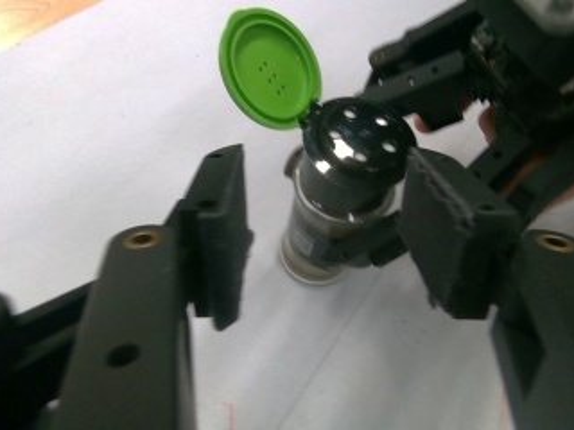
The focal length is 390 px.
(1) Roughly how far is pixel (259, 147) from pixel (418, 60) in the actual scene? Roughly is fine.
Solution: ~114 mm
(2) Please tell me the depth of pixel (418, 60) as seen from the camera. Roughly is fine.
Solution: ~180 mm
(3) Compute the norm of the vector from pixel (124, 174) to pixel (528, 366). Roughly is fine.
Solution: ~225 mm
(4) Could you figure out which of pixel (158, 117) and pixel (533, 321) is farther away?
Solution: Pixel (158, 117)
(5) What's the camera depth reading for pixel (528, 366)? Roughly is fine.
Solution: ~69 mm
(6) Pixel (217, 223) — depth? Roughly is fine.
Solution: ~79 mm
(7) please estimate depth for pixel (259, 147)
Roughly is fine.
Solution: ~256 mm
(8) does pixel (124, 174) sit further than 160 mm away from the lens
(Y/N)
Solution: Y
